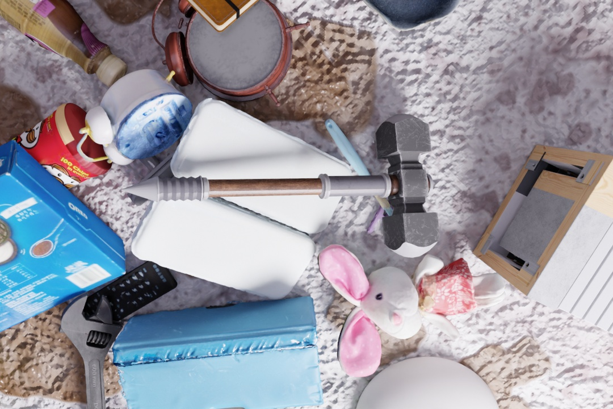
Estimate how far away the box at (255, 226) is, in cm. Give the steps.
Edges: (280, 130), (206, 281)
Physical span ≈ 18.2 cm
Span in the image = √((280 - 206)² + (281 - 130)²) = 168 px
Focal length ≈ 520 px
Depth = focal length · physical span / span in the image = 520 · 18.2 / 168 = 56.3 cm
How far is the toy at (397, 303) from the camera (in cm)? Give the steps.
Edges: (325, 247), (378, 366)
Physical span ≈ 14.8 cm
Span in the image = √((378 - 325)² + (366 - 247)²) = 130 px
Depth = focal length · physical span / span in the image = 520 · 14.8 / 130 = 59.2 cm
